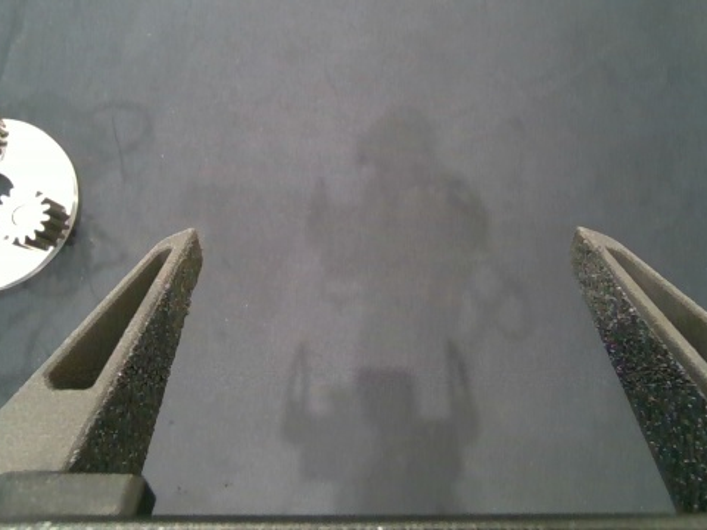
<question>Give me the range from the camera to the dark mat at pixel (452, 147). [centimeters] Leave out the unit.</question>
<answer>37.0</answer>
<question>How far off is pixel (338, 74) from whoever took this picture, in centimeters? Leave out the unit.</question>
<answer>38.3</answer>
